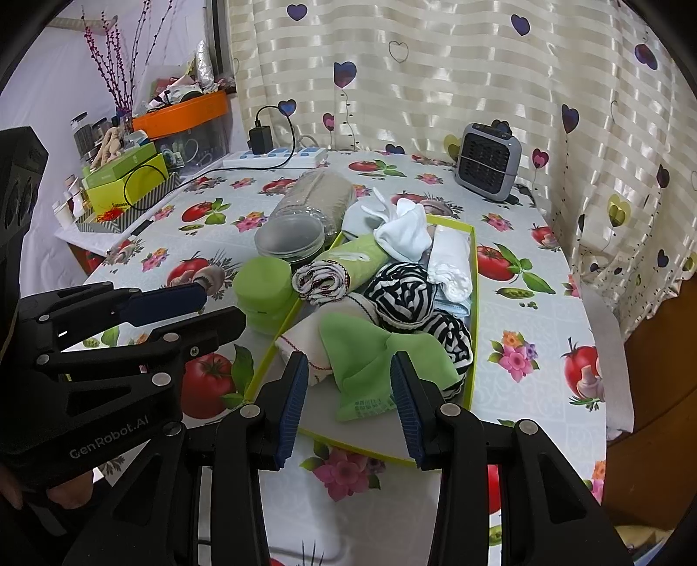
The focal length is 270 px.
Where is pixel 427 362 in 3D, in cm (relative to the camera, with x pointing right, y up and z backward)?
(5.5, -4.8, -17.5)

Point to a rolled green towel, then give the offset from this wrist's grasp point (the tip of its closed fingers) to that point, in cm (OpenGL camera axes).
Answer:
(343, 270), offset (-0.3, 5.2, -6.3)

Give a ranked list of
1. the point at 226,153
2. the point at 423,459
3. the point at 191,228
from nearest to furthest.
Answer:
the point at 423,459, the point at 191,228, the point at 226,153

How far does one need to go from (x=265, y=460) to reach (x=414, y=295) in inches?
6.90

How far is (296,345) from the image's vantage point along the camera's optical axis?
17.9cm

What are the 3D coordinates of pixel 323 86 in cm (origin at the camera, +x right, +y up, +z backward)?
(-5.4, 47.7, -48.7)

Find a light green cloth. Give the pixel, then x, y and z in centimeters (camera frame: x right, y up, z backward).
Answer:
(374,361), at (1.9, -4.7, -17.8)

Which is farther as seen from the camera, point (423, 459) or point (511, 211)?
point (511, 211)

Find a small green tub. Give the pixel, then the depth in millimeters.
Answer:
(263, 287), 205 millimeters

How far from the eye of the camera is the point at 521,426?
6.4 centimetres

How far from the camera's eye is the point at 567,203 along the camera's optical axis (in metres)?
0.41

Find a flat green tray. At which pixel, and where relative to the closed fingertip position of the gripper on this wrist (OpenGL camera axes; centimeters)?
(474, 304), offset (11.4, 2.5, -9.3)

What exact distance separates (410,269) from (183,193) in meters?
0.54

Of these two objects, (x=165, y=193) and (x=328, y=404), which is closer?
(x=328, y=404)

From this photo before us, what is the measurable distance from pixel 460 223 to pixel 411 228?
120 millimetres

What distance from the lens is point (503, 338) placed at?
22.9 cm

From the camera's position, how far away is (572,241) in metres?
0.42

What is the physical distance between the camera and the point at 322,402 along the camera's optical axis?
197 millimetres

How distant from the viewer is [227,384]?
0.683 ft

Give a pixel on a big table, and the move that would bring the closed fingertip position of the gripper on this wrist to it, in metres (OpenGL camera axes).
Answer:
(544, 392), offset (0.182, -0.056, -0.056)

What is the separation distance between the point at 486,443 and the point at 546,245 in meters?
0.40

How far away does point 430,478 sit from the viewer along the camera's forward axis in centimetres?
15.3
